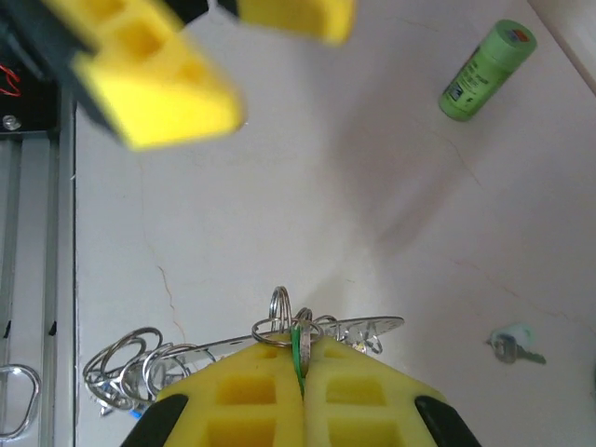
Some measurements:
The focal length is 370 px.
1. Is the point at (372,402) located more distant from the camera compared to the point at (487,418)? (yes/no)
no
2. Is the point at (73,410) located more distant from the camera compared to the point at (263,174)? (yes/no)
no
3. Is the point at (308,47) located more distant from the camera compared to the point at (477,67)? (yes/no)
yes
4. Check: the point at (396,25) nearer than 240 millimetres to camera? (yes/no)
no
